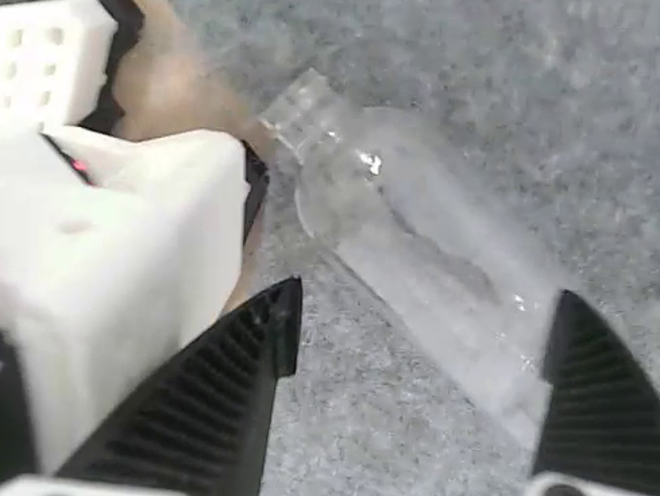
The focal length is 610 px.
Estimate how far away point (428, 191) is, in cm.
17.5
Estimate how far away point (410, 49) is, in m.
0.160
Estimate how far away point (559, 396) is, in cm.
9.8
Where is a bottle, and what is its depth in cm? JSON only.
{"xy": [388, 196], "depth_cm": 17.7}
